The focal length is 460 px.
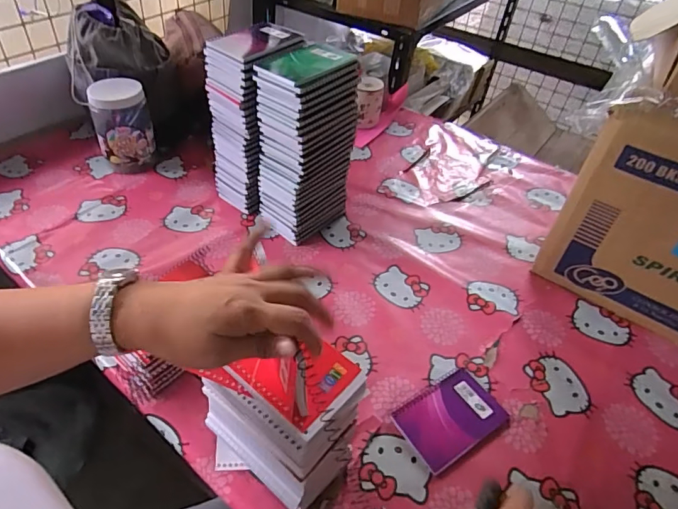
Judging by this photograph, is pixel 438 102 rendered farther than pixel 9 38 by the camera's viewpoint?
Yes

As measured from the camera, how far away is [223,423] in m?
0.48

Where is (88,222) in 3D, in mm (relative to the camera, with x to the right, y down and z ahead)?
(-437, -56, 777)

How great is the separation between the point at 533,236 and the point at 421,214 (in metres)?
0.20

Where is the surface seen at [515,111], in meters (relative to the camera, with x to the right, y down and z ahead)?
(0.658, -0.537, 1.773)

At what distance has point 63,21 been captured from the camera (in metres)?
0.91

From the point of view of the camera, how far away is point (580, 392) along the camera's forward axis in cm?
63.4

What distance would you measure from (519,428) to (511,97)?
147.8 cm

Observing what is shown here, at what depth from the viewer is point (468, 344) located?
0.67m

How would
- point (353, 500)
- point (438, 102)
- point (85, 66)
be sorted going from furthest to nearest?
1. point (438, 102)
2. point (85, 66)
3. point (353, 500)

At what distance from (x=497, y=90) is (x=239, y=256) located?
5.771ft

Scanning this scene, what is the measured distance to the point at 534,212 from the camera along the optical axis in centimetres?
90.4

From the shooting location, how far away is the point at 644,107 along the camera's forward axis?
0.56 metres

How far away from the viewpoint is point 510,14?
169.9 cm

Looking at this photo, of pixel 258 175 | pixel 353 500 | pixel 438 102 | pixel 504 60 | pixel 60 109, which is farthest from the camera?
pixel 504 60

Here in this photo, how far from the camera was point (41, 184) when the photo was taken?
0.83 metres

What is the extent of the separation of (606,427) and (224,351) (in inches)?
20.24

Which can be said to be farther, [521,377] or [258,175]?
[258,175]

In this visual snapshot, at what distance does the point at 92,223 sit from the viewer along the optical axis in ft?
2.54

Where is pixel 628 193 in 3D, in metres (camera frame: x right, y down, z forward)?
(0.372, -0.079, 0.623)

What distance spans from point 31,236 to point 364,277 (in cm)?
55.1

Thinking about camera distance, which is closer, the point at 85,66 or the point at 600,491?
the point at 600,491

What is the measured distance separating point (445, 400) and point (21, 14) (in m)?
1.02
